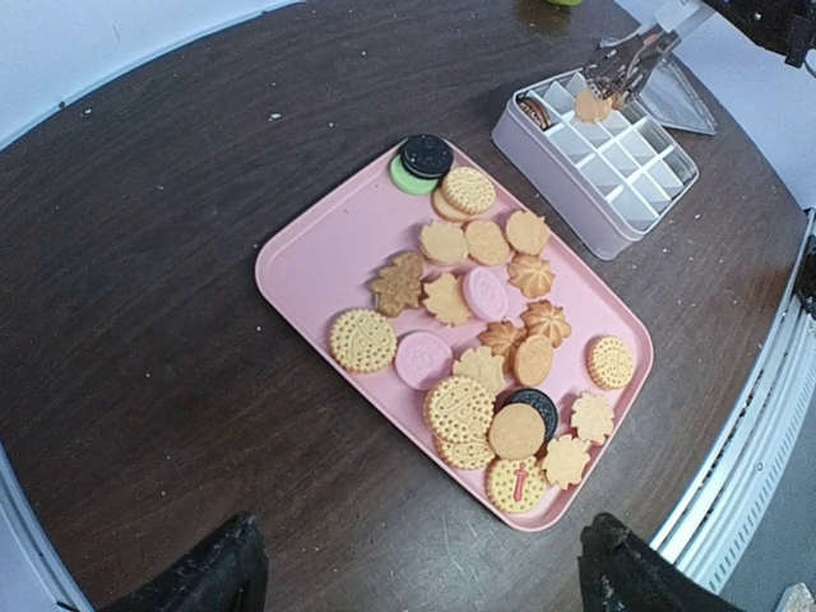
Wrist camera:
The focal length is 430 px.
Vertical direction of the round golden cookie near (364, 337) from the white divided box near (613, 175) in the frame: down
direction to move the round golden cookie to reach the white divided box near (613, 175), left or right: right
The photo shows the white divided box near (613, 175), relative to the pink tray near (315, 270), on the right.
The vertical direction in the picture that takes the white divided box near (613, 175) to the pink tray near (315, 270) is down.
